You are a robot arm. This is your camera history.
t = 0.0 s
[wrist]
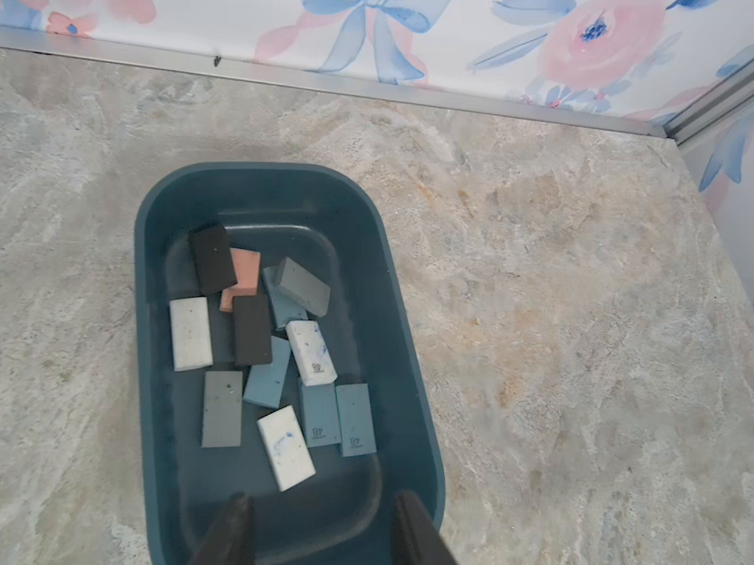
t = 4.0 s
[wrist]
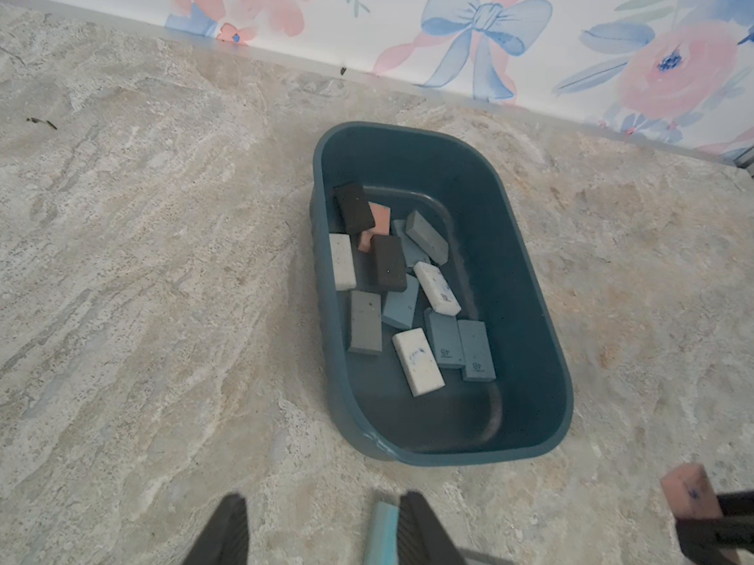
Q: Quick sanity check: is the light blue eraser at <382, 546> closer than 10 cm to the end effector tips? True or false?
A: false
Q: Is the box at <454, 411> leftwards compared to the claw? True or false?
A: false
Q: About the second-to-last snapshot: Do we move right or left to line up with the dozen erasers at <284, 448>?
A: left
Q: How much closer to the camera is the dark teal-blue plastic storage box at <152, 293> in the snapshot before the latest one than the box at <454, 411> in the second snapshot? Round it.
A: 6 cm
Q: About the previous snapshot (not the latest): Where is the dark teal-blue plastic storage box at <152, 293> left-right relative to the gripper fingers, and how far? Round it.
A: left: 10 cm
